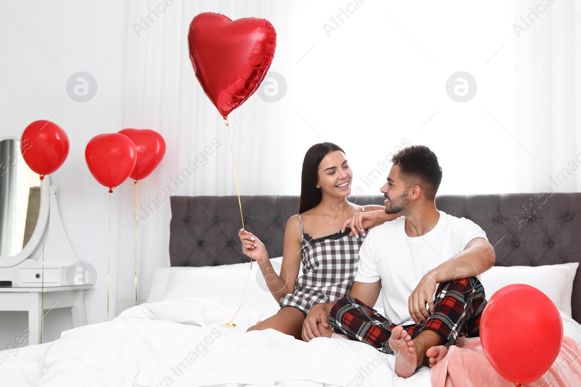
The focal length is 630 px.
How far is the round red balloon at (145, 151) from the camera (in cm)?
329.9
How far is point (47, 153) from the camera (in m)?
3.16
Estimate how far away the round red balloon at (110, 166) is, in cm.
310.5
